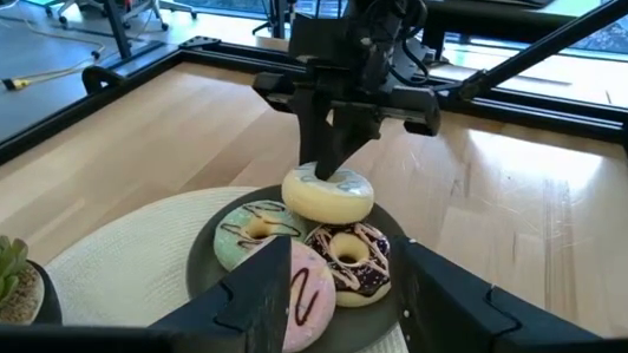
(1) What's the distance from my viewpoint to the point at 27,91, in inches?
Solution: Close to 114.6 inches.
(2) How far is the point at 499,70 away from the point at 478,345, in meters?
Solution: Approximately 0.581 meters.
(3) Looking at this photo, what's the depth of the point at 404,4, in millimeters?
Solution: Depth: 333 millimeters.
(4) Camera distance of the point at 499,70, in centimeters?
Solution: 56.0 centimeters, roughly.
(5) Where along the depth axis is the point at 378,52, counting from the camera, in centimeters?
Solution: Roughly 32.9 centimeters.
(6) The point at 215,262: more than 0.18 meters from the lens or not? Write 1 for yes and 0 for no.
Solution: 1
